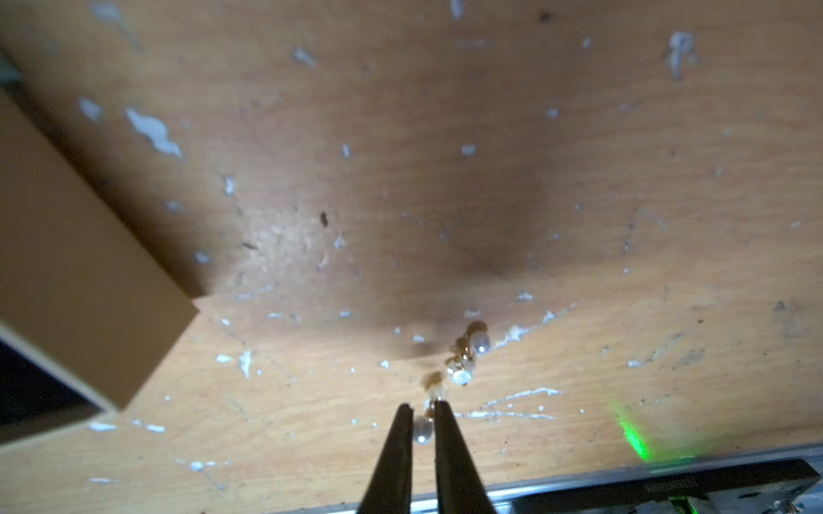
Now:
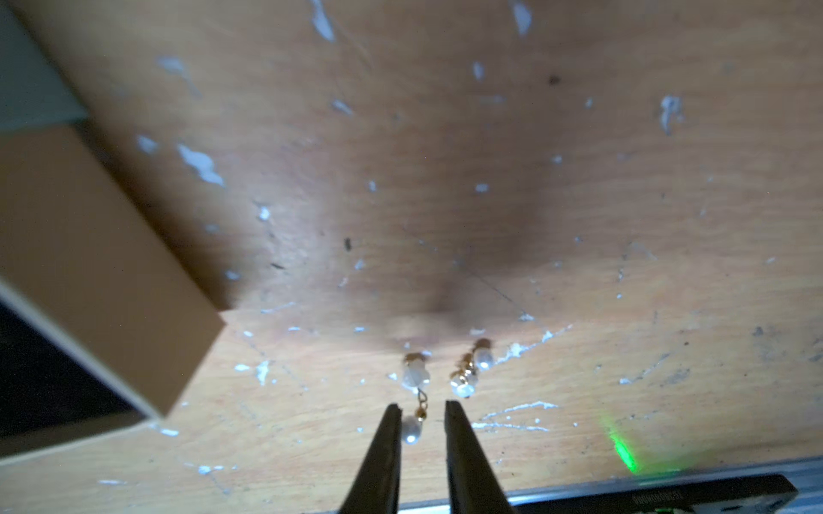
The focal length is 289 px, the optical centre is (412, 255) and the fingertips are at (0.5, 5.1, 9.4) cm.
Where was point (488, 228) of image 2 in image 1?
[477, 196]
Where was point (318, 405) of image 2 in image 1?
[308, 396]
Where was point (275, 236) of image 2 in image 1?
[244, 212]
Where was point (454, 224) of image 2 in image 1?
[439, 193]
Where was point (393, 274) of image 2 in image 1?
[376, 252]
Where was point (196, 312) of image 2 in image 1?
[166, 300]
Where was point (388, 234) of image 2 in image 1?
[368, 207]
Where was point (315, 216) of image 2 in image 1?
[285, 188]
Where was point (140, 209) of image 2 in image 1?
[93, 186]
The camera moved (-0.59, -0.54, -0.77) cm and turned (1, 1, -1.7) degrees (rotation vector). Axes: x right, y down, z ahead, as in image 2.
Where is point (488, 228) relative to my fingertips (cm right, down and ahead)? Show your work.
In image 1: (477, 196)
Lens distortion: small, but non-square pixels can throw off triangulation
Depth ≈ 8.7 cm
Right of the camera = (x - centre x) * depth / focal length = (488 - 412) * 8.7 / 289 = 2.3 cm
Down from the camera = (y - centre y) * depth / focal length = (228 - 255) * 8.7 / 289 = -0.8 cm
Offset = (right, down, depth) - fingertips = (2.3, -0.8, 8.7) - (0.5, 5.1, 9.4) = (1.8, -5.9, -0.7) cm
Between the fingers? no
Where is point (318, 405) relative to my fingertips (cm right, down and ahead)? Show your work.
In image 1: (308, 396)
Lens distortion: small
Without the rotation = (308, 396) rotated by (-1, -1, 1.7) degrees = (297, 400)
Parallax in x = 297 - 318 = -21 px
Pixels from centre = 297 - 412 = -115 px
Depth = (focal length * move right - pixels from centre * move ahead) / parallax = (289 * (-0.59) - (-115) * (-0.77)) / (-21) = (-170.51 - 88.55) / (-21) = -259.06 / (-21) = 12.3 cm
Right of the camera ≈ -4.1 cm
Down from the camera ≈ 6.0 cm
Offset = (right, down, depth) - fingertips = (-4.1, 6.0, 12.3) - (0.5, 5.1, 9.4) = (-4.6, 0.9, 2.9) cm
Between the fingers? no
